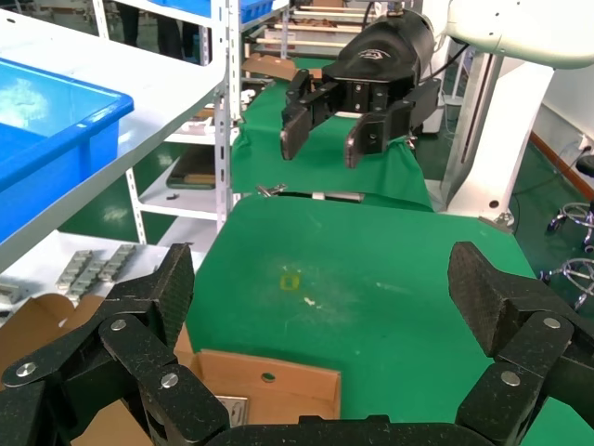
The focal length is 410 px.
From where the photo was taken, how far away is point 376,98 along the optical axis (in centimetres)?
32.0

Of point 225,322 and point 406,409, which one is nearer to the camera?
point 406,409

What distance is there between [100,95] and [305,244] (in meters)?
0.458

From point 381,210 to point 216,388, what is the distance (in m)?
0.536

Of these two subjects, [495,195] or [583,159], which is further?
[583,159]

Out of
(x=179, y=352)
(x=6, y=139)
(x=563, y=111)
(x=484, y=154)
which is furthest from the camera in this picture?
(x=563, y=111)

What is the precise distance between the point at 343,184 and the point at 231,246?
0.726 meters

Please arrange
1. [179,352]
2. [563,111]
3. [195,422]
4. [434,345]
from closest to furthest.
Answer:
[195,422] < [179,352] < [434,345] < [563,111]

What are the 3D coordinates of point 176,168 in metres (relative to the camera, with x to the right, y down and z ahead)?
(-0.542, -0.244, 1.816)

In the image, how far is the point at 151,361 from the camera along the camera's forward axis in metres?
0.089

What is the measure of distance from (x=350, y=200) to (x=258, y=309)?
88.6 centimetres

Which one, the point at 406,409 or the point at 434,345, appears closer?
the point at 406,409

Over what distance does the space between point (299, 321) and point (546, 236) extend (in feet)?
7.060

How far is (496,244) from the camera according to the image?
805mm

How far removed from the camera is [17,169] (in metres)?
0.279

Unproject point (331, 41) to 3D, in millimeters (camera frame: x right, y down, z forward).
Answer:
(219, -1145, 2557)

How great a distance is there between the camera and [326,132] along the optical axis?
130.9 cm

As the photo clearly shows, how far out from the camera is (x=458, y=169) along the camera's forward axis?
72.50 inches

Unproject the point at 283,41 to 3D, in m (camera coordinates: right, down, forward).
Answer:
(-0.075, -1.005, 2.241)

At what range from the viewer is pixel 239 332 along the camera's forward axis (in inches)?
23.19

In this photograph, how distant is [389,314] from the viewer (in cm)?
63.2

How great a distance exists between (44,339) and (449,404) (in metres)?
0.504

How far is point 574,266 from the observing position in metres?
1.993
